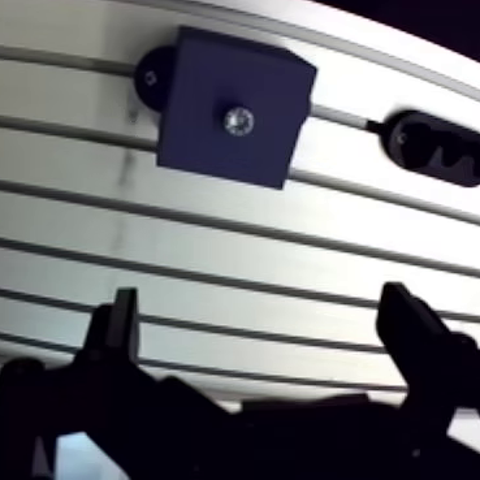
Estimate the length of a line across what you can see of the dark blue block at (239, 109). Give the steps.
Real span ≈ 7.6 cm
Opposite edges: (168, 95), (305, 122)
Span in the image = √((305 − 168)² + (122 − 95)²) = 140 px
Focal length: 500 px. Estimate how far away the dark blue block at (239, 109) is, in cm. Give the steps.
Distance from the camera = focal length × real span / span in the image = 500 × 7.6 / 140 = 27.1 cm
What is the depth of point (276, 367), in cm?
44.7
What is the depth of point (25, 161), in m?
0.349
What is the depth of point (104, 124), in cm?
33.6
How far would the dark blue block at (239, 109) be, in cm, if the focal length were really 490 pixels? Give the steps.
Distance from the camera = focal length × real span / span in the image = 490 × 7.6 / 140 = 26.6 cm
